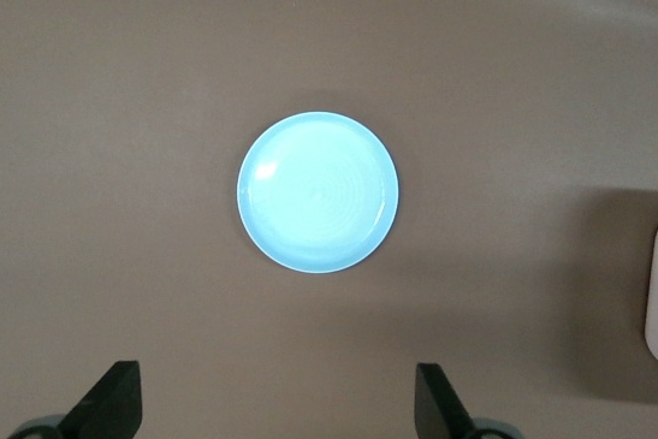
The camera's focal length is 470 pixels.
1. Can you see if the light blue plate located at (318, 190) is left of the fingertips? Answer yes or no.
no
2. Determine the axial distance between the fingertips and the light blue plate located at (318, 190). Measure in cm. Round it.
39 cm
